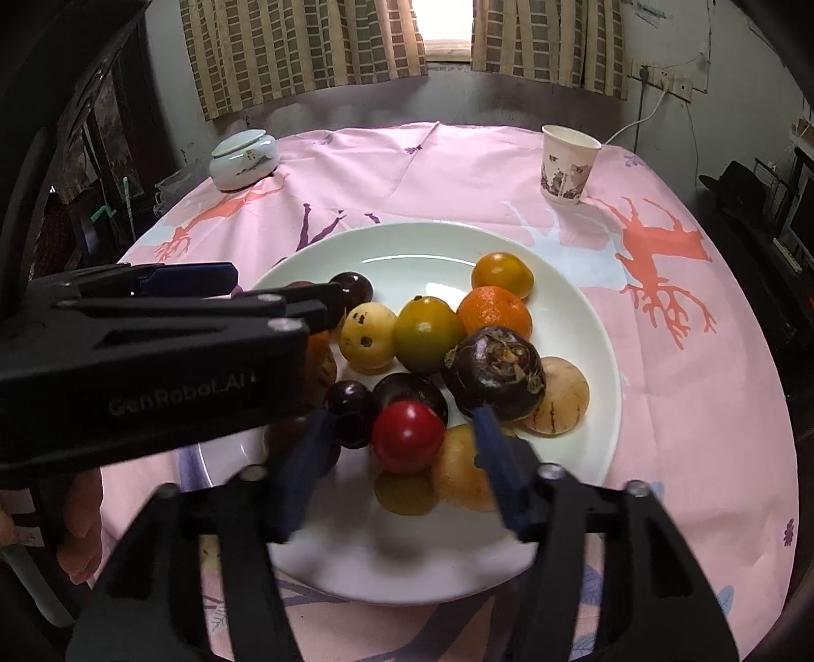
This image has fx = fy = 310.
<question>Physically speaking, which is wider, the paper cup or the red fruit at column 408, row 433?</question>
<answer>The paper cup.</answer>
<question>in the image, relative to the paper cup, is the red fruit at column 408, row 433 left or right?</question>
<answer>Left.</answer>
<question>Quick one: is the orange at column 487, row 306 closer to the lens than the paper cup, or farther?</question>
<answer>Closer.</answer>
<question>Seen from the camera, does the paper cup appear farther or closer than the red fruit at column 408, row 433?</question>
<answer>Farther.</answer>
<question>quick one: in the image, would the red fruit at column 408, row 433 go down or up to get to the paper cup?</question>
<answer>Up.</answer>
<question>Up or down in the image: which way must the orange at column 487, row 306 move to reach the paper cup?</question>
<answer>Up.</answer>
